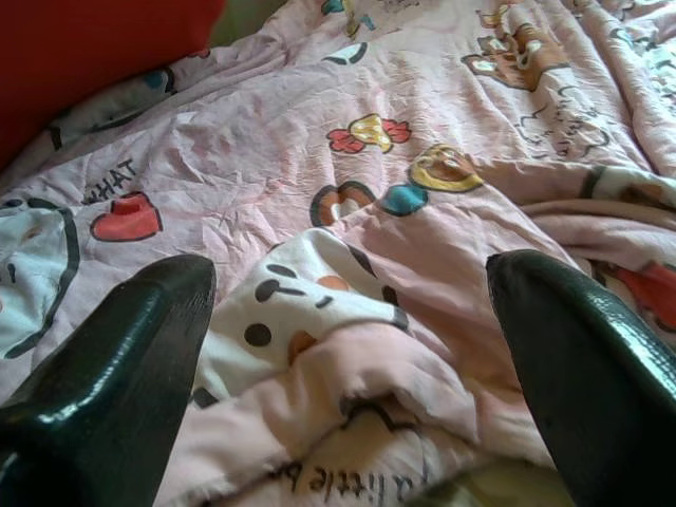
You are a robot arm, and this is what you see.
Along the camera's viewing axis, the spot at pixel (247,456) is 245 mm out.
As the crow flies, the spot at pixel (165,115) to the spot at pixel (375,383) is 476 mm.
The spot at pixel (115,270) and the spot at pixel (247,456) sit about 226 mm from each other.
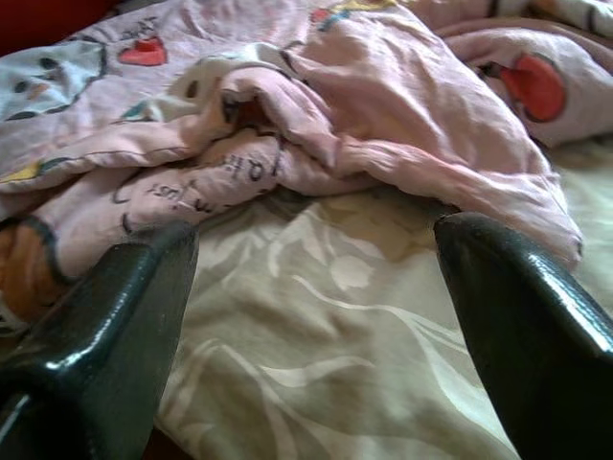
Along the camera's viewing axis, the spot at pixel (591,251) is 250 mm out.
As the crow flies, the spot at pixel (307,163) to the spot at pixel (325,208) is 38 mm.
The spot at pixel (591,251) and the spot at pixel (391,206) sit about 134 mm from each other.
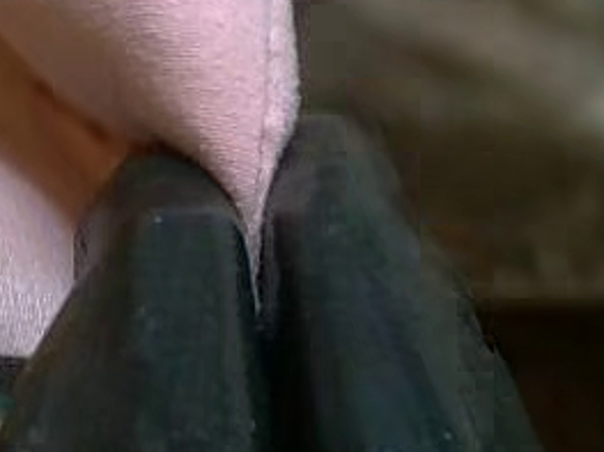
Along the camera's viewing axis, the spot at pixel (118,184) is 76 mm out.
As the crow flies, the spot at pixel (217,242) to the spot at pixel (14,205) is 42 mm.
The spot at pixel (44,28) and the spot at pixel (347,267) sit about 40 mm from each other.
